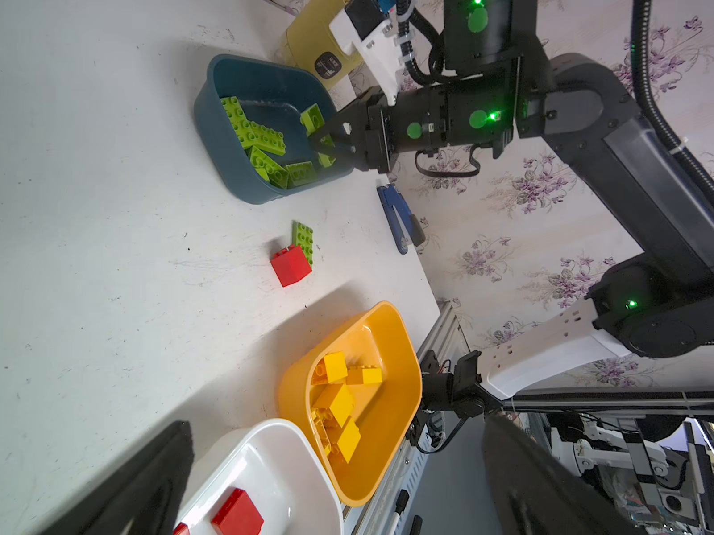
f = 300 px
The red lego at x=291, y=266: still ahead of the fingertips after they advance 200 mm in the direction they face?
Yes.

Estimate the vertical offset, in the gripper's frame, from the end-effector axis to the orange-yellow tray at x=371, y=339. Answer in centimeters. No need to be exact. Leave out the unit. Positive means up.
-25

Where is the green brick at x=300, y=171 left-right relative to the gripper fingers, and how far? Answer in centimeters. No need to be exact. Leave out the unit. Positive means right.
-6

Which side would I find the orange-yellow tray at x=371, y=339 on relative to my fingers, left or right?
right

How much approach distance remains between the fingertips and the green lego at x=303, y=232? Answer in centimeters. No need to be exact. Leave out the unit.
36

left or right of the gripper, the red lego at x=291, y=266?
left

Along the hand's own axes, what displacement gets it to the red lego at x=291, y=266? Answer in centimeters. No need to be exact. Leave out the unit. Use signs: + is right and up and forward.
-6, -9, 28

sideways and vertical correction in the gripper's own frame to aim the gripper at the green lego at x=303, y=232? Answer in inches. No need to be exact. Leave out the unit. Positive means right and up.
-2, -3

